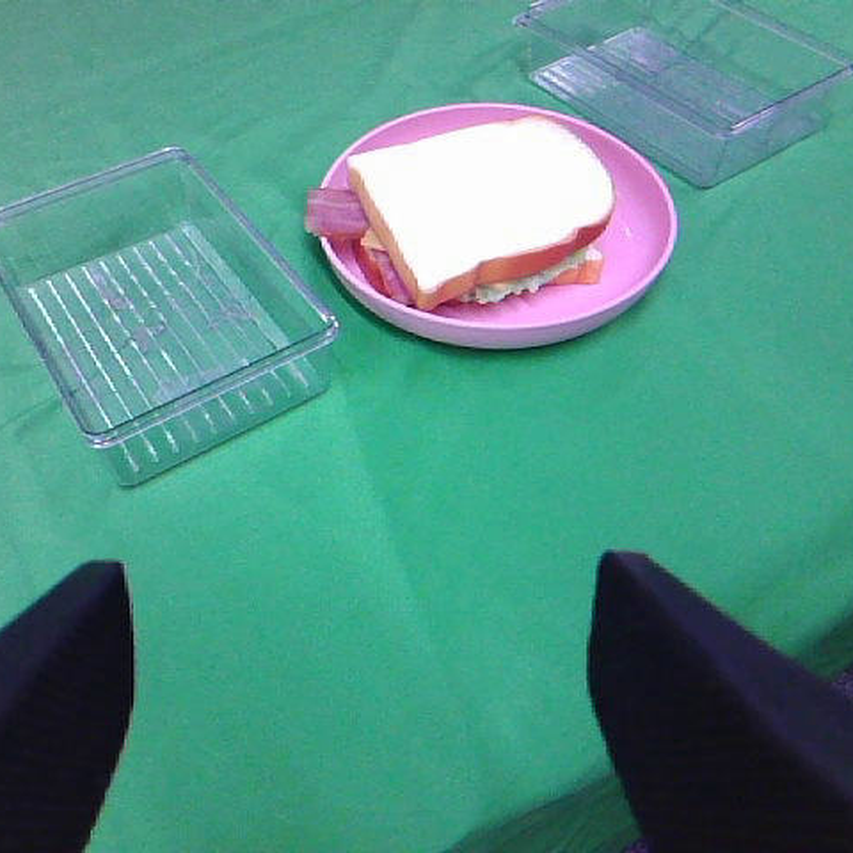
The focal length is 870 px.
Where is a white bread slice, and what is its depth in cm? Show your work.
Pixel: (477, 205)
Opposite edges: (379, 236), (597, 160)
Span in pixels = sqrt((597 - 379)^2 + (236 - 160)^2) = 231 px
True span ≈ 13.6 cm
Depth = focal length * true span / span in pixels = 870 * 13.6 / 231 = 51.2 cm
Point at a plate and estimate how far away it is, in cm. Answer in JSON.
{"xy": [638, 239], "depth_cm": 52.3}
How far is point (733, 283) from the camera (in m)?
0.51
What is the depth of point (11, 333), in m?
0.50
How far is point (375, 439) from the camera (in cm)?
44.6
